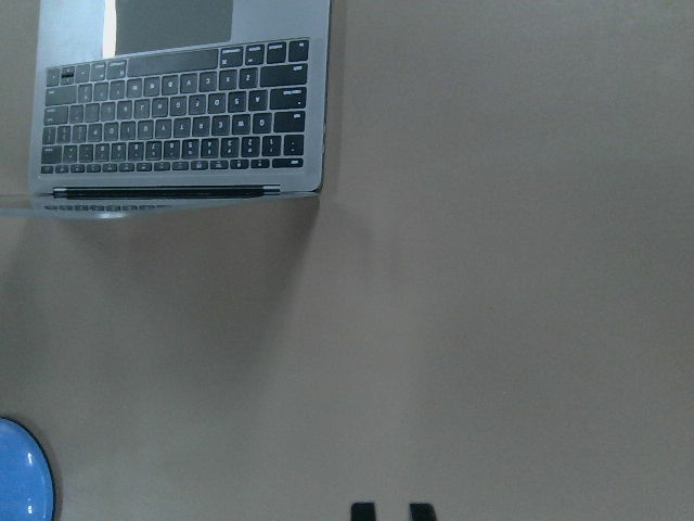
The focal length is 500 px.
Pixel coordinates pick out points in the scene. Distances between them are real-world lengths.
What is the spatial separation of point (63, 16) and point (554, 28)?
442 mm

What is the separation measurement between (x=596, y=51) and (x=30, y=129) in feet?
1.67

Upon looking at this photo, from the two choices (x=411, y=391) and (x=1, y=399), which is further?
(x=1, y=399)

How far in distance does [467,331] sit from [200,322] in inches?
8.75

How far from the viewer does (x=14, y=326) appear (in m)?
0.50

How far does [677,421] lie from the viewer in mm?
309

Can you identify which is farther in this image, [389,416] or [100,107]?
[100,107]

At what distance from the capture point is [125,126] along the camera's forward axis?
0.45 meters

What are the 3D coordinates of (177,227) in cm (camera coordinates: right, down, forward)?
(-14.8, -2.7, 43.5)

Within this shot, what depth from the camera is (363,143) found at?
1.251 ft

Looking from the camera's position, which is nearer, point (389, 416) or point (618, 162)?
point (618, 162)

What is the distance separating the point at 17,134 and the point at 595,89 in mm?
525

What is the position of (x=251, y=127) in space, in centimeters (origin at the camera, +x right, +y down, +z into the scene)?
(-7.8, -10.6, 40.6)

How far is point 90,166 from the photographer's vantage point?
0.46 metres

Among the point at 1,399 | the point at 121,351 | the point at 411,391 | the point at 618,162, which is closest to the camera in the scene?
the point at 618,162

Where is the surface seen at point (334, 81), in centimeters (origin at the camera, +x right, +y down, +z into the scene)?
(-1.0, -13.8, 39.0)

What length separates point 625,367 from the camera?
1.047ft

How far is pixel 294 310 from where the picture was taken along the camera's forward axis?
39.7 centimetres

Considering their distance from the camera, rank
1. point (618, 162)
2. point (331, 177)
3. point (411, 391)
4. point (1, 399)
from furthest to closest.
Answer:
point (1, 399), point (331, 177), point (411, 391), point (618, 162)

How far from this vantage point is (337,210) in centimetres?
38.7

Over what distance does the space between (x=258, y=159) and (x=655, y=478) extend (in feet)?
1.16

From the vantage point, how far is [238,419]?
0.41 meters

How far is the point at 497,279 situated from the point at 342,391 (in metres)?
0.14
